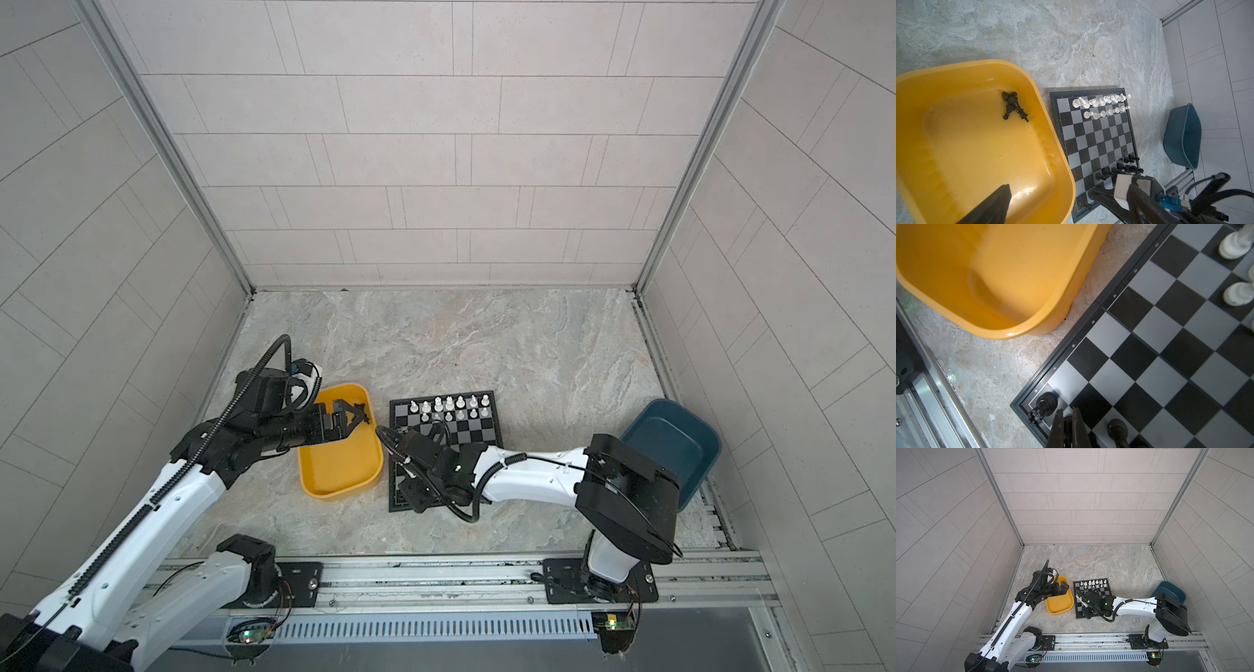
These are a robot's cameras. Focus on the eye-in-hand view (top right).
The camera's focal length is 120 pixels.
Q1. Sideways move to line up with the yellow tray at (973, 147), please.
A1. 5.8 inches to the left, approximately.

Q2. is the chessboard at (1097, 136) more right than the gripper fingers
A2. Yes.

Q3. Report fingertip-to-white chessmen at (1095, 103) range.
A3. Around 9.1 inches, I'd say.

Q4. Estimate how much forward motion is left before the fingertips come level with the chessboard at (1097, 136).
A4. 7.6 inches.

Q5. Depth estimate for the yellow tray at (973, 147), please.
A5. 7.7 inches.

